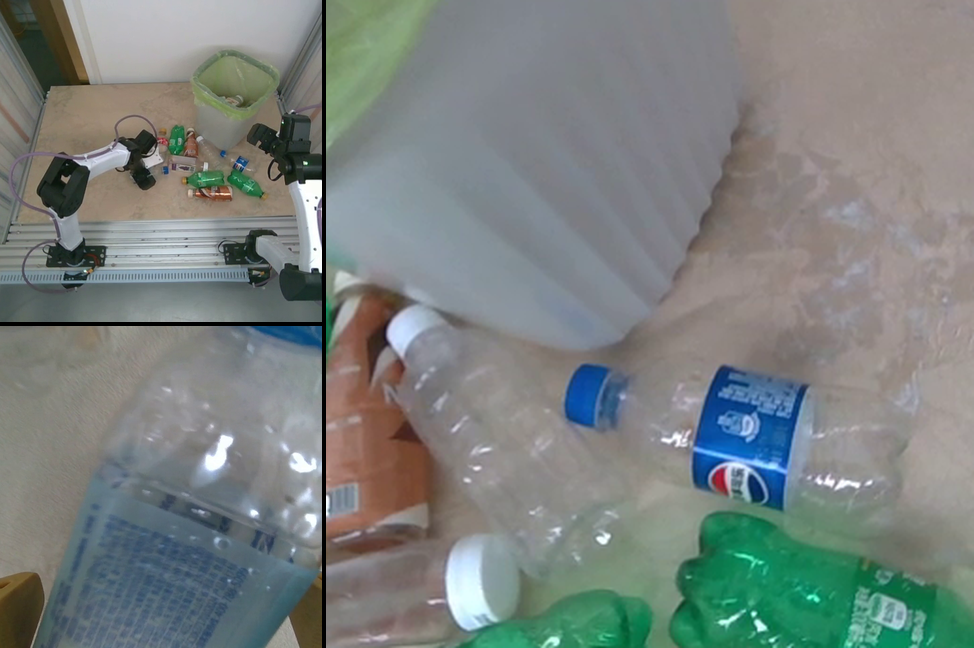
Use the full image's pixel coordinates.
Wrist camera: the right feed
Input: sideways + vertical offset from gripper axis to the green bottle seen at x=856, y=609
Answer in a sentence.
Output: Getting the TCP in line with the green bottle seen at x=856, y=609 takes 64 millimetres to the right and 180 millimetres down.
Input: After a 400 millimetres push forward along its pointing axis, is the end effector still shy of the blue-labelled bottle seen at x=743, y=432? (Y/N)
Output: N
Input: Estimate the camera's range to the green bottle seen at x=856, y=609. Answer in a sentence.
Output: In this image, the depth of the green bottle seen at x=856, y=609 is roughly 281 millimetres.
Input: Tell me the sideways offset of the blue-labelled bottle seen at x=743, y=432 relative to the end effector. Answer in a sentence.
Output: In the left-right direction, the blue-labelled bottle seen at x=743, y=432 is displaced from the claw by 24 millimetres to the right.
